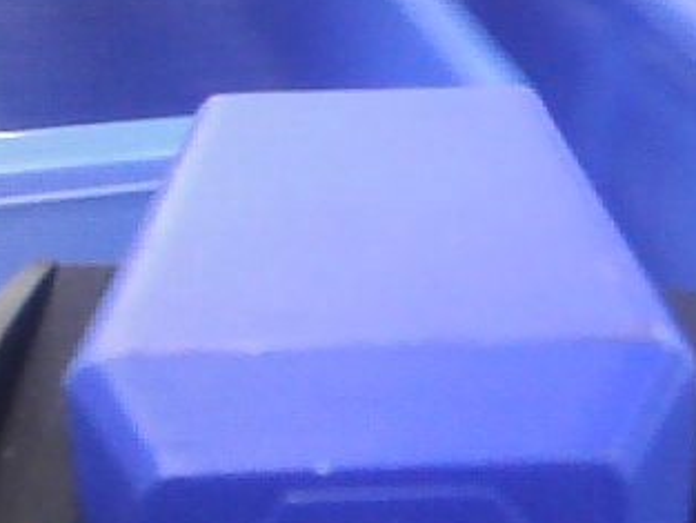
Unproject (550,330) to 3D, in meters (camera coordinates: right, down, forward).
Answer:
(0.014, 0.005, 0.077)

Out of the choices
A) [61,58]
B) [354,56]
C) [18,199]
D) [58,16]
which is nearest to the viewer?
[18,199]

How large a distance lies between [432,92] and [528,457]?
57mm

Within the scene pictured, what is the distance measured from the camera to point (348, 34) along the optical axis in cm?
59.3

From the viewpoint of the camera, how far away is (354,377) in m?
0.07

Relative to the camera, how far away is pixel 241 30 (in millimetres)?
801

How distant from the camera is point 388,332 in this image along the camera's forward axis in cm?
7.8

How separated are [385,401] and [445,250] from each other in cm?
1.9

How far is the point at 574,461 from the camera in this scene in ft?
0.23

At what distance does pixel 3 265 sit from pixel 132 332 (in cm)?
31.7

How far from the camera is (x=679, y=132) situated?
543 mm

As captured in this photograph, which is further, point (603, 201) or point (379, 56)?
point (603, 201)

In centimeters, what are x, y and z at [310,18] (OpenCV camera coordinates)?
(-2.3, -14.8, 66.1)

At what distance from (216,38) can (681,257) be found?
14.94 inches

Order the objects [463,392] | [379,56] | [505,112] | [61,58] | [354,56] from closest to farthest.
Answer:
[463,392]
[505,112]
[379,56]
[354,56]
[61,58]

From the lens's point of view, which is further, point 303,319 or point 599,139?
point 599,139

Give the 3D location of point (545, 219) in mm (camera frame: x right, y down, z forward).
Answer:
(17, -4, 92)

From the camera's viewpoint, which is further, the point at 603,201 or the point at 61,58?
the point at 61,58

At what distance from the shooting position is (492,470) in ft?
0.23

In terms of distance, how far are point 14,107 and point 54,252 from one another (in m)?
0.35

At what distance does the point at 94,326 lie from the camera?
0.266 feet

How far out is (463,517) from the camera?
0.07m

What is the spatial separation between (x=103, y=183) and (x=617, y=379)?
0.31 m
